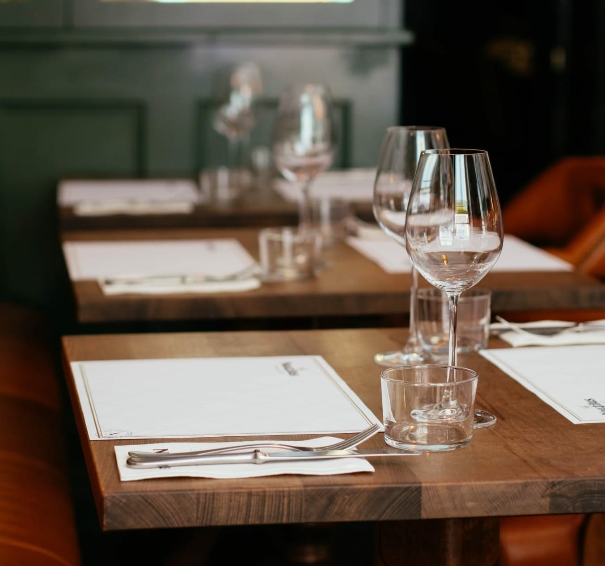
viewer distance to the folded napkin near (239, 467) (feet): 4
range to the silver knife near (268, 458) (feet): 4
camera range to the wine glass near (453, 236) (feet): 4
farther of the surface at (168, 482) and the white paper menu near (217, 396): white paper menu near (217, 396)
lens-to-surface at (355, 457) distance (feet): 4
the surface at (277, 459) distance from viewpoint (feet): 4
depth at the surface at (283, 458) (feet): 4
